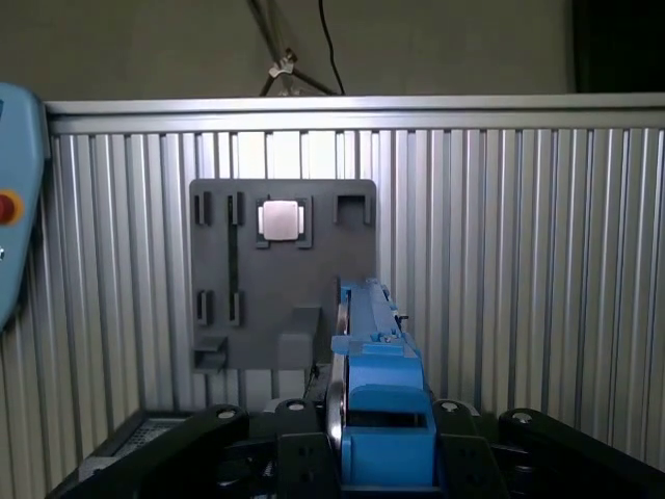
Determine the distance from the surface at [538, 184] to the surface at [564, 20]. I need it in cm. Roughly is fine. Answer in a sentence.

Going straight from the surface at [538, 184] to the surface at [564, 20] covers 108 centimeters.

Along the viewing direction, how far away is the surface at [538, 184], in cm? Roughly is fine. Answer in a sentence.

The surface at [538, 184] appears at a camera distance of 46 centimeters.

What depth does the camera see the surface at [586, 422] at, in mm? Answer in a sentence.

From the viewpoint of this photo, the surface at [586, 422] is 478 millimeters away.

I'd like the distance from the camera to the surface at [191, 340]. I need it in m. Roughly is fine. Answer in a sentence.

The estimated depth of the surface at [191, 340] from the camera is 0.47 meters.

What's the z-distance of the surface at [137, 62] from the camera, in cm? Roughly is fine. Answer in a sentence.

Seen from the camera, the surface at [137, 62] lies at a depth of 123 centimeters.

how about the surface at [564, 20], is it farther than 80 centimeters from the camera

yes

